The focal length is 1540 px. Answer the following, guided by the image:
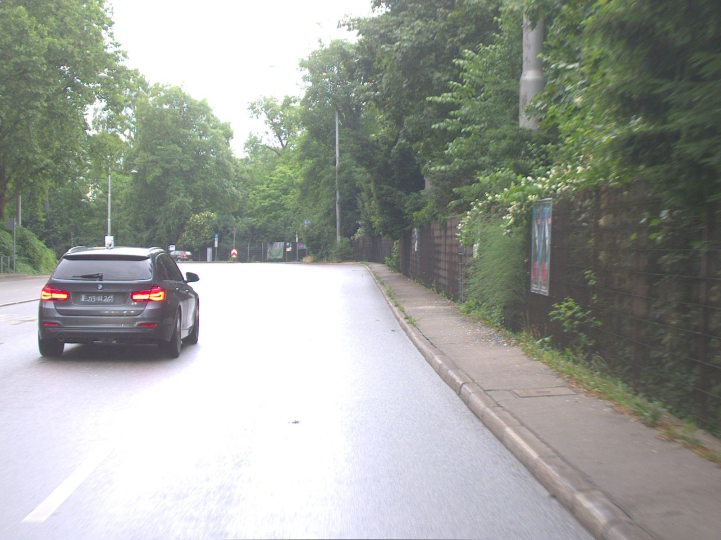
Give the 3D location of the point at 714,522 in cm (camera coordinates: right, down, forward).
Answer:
(177, 125, 773)

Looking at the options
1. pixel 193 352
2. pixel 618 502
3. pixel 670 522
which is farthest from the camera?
pixel 193 352

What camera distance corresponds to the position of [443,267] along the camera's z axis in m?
43.5

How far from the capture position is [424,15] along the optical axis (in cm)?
4004

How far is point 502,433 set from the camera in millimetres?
12540

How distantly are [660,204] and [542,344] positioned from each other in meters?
5.19

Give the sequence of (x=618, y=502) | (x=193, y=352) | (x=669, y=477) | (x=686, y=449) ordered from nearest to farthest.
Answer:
(x=618, y=502) → (x=669, y=477) → (x=686, y=449) → (x=193, y=352)

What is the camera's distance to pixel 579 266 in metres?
17.6

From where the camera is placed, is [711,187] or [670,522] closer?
[670,522]

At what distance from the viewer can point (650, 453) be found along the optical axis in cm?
1021

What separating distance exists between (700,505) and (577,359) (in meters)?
7.99

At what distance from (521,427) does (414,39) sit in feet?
90.0

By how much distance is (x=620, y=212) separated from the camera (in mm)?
15240

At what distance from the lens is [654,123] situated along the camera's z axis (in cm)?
1138

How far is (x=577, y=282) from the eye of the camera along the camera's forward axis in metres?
17.7

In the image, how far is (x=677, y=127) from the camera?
11195mm

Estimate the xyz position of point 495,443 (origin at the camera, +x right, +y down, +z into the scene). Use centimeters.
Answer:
(105, 134, 1197)

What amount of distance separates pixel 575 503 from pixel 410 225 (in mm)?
48054

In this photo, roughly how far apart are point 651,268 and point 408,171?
1684 inches

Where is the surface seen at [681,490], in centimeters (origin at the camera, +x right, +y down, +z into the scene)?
(180, 123, 869)

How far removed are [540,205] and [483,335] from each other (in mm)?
2689

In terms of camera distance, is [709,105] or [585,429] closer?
[709,105]

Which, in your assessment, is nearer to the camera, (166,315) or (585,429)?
(585,429)
